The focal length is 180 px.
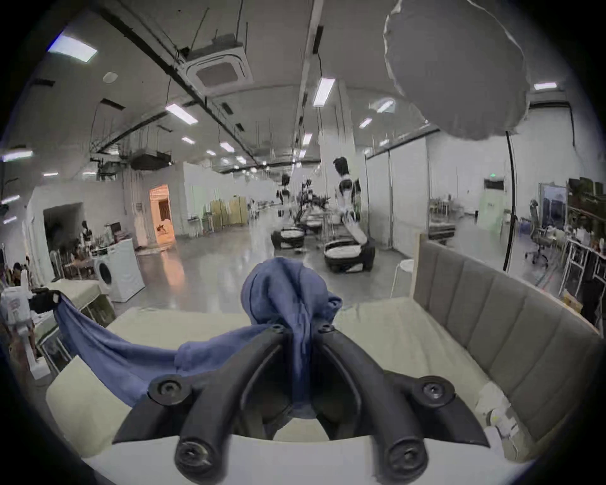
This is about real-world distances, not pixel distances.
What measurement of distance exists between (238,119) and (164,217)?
5.295 metres

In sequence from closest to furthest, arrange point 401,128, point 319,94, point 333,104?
point 319,94, point 333,104, point 401,128

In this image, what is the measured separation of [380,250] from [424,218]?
1.176 meters

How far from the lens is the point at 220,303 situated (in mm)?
1932

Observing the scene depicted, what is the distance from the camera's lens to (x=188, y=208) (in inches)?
231.89

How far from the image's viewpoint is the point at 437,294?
680 millimetres

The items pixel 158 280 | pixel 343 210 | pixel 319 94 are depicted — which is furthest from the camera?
pixel 319 94

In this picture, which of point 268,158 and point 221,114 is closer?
point 221,114

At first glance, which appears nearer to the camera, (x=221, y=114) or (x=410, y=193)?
(x=410, y=193)

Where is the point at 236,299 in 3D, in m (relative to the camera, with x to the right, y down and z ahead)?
(-0.811, 0.691, 2.013)

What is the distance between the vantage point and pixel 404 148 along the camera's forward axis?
7.231 feet

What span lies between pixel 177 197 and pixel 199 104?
399.6cm

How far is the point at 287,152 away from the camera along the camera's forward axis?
7875mm

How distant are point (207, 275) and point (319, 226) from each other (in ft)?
10.070

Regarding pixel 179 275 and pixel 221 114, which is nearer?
pixel 179 275

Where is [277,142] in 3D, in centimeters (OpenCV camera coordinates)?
(-123.0, -487.7, 776.5)

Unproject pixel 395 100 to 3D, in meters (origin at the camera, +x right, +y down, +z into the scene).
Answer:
(3.739, -5.748, 5.104)

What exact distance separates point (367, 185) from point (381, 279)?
8.004 feet

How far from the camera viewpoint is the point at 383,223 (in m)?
3.262

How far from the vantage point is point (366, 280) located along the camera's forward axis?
211.6 centimetres

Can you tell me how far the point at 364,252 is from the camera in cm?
227.7

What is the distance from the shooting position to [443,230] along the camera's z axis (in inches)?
111.09

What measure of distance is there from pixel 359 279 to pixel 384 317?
56.00 inches
